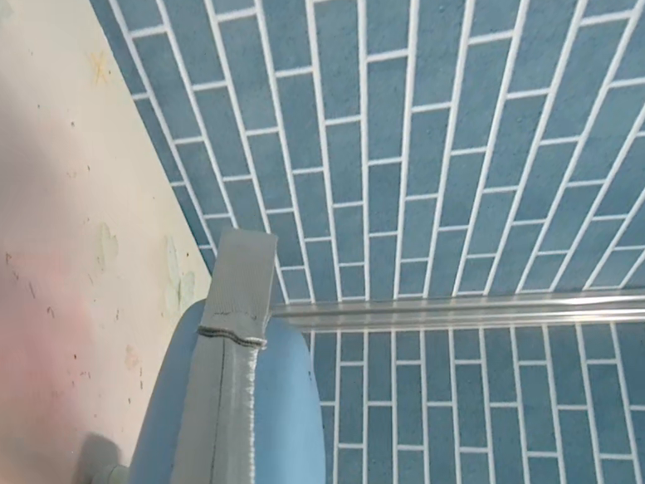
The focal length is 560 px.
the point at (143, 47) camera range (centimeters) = 52.7
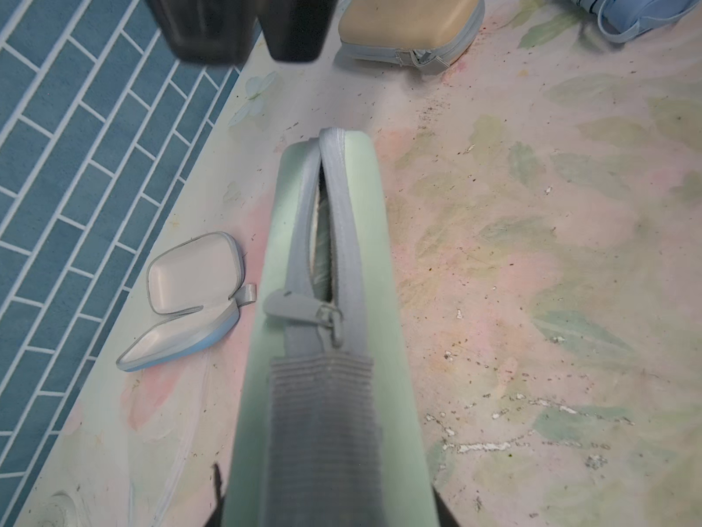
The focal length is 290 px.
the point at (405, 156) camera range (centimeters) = 32.2
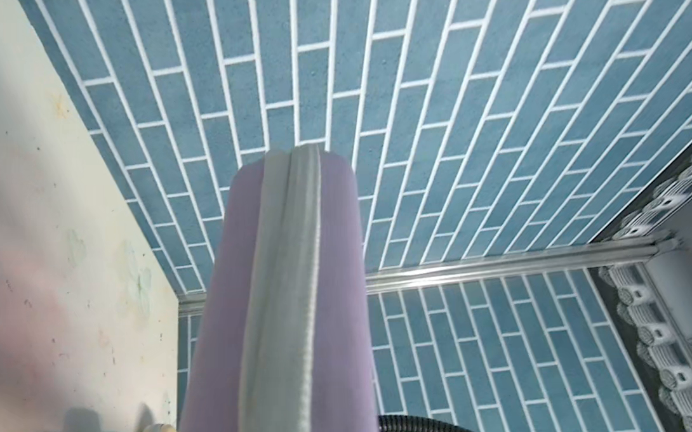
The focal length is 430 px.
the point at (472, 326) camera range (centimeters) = 86.8
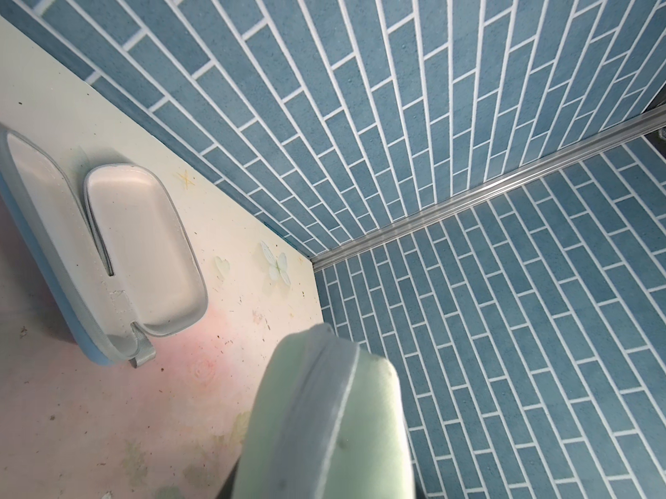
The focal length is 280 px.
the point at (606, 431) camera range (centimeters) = 53.9
